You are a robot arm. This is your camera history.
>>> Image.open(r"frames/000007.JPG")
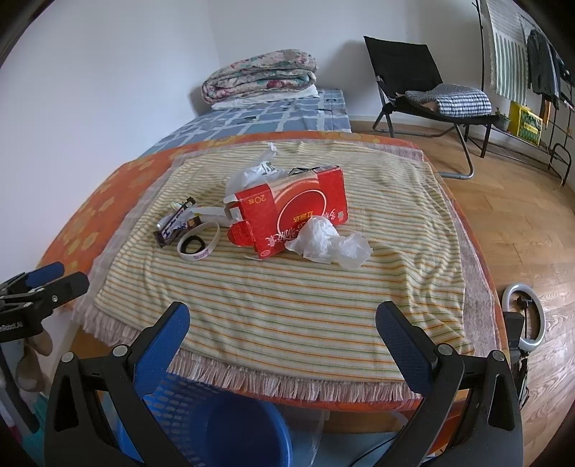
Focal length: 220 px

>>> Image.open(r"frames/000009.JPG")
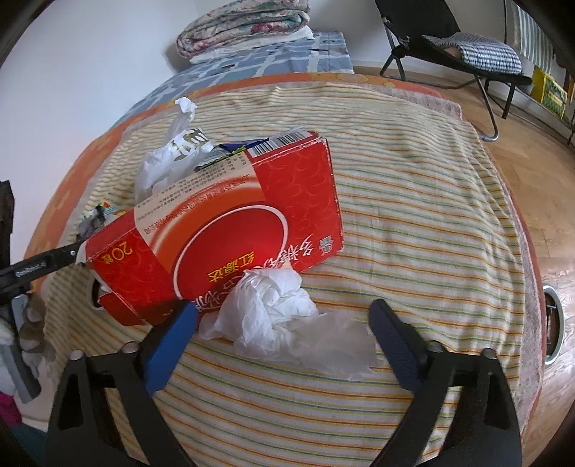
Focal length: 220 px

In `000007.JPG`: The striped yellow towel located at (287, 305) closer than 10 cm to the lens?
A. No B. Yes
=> A
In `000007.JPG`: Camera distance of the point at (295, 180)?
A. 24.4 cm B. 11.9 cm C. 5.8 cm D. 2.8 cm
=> A
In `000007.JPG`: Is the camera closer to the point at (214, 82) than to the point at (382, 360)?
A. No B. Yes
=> A
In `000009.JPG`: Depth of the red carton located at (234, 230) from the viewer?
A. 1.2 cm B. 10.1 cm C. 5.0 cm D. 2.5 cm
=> B
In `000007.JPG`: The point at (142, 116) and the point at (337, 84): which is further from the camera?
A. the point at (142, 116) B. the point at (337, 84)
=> B
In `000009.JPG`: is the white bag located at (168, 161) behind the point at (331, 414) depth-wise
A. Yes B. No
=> A
